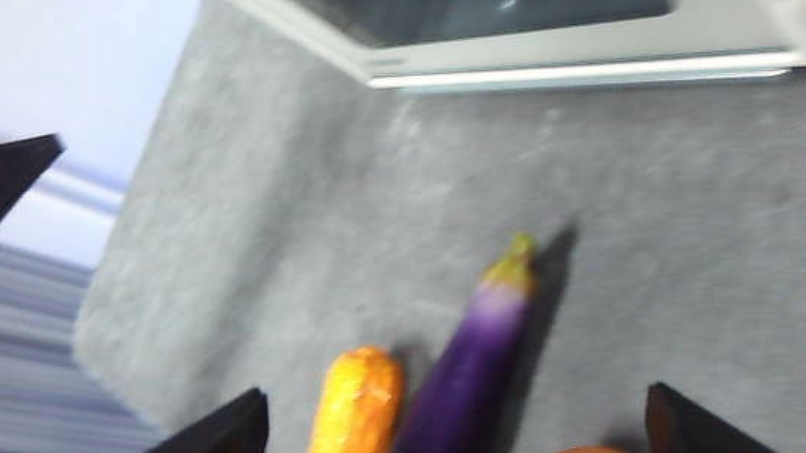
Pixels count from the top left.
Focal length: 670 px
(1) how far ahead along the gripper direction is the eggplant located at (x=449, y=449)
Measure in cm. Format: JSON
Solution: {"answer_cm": 17.1}
